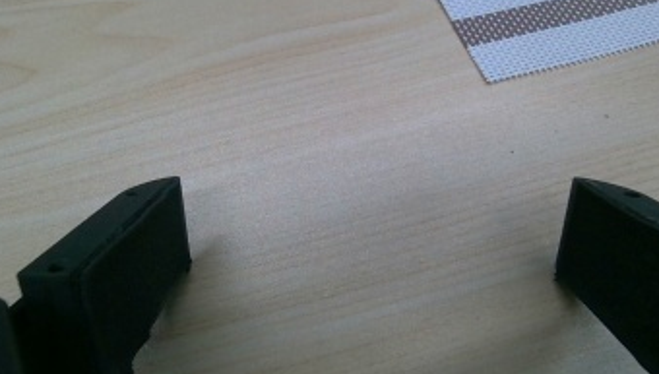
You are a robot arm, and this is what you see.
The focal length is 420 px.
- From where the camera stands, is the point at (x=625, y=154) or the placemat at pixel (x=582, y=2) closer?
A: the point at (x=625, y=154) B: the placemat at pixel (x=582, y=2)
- A
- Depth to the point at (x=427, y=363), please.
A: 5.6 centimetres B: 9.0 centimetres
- B
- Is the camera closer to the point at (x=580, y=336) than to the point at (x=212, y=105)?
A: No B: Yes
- B
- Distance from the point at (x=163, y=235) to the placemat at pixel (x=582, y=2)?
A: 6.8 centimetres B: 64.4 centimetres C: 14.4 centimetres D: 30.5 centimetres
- C
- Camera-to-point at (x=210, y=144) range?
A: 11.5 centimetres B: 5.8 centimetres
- A
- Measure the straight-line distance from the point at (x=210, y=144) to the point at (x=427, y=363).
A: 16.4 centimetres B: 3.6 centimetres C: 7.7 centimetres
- C
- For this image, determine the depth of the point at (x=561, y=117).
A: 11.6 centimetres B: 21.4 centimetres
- A
